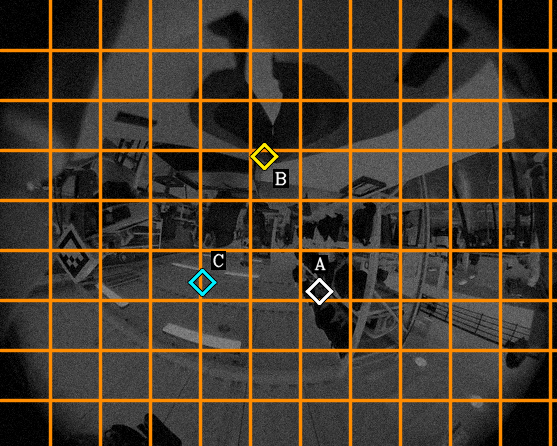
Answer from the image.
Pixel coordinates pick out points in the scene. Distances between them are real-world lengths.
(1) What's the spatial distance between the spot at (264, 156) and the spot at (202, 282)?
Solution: 4.79 m
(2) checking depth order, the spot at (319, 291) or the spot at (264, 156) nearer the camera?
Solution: The spot at (264, 156)
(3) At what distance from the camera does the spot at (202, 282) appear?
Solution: 3.77 m
